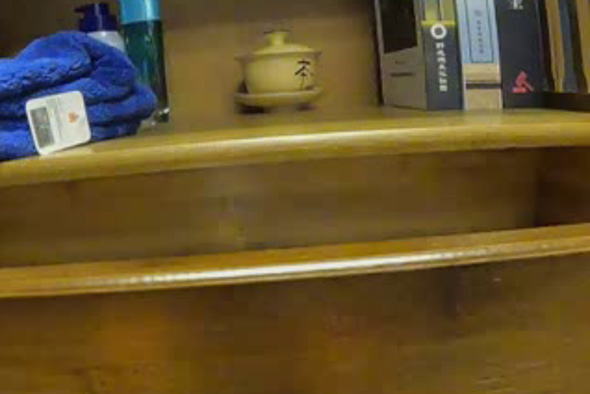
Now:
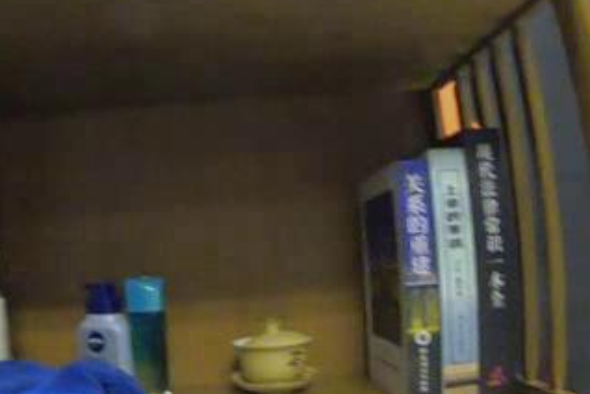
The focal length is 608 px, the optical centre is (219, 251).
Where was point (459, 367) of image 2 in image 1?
[479, 66]
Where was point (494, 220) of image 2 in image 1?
out of view
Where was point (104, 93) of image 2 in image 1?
out of view
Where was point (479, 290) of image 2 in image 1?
out of view
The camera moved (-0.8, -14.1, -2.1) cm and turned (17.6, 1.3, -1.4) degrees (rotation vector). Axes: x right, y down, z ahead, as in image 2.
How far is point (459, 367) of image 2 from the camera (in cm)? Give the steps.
Same point in image 1: (479, 66)
Lens distortion: too large to triangulate
Estimated depth ≈ 51.3 cm
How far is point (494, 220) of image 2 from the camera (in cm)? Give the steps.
Same point in image 1: out of view, so can't triangulate
Estimated depth ≈ 51.6 cm
